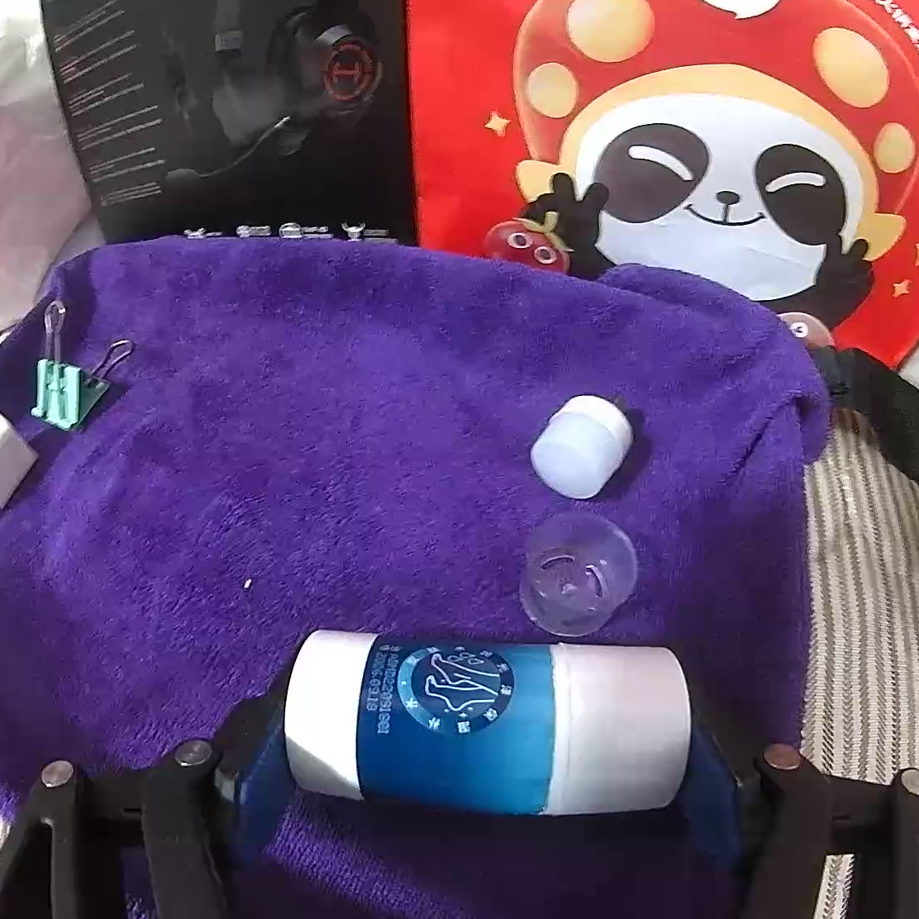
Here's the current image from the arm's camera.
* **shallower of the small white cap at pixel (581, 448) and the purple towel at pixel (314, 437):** small white cap
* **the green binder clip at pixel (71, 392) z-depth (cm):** 15.3
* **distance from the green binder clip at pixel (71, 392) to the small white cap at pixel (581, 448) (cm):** 20.2
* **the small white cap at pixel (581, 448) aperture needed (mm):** 23
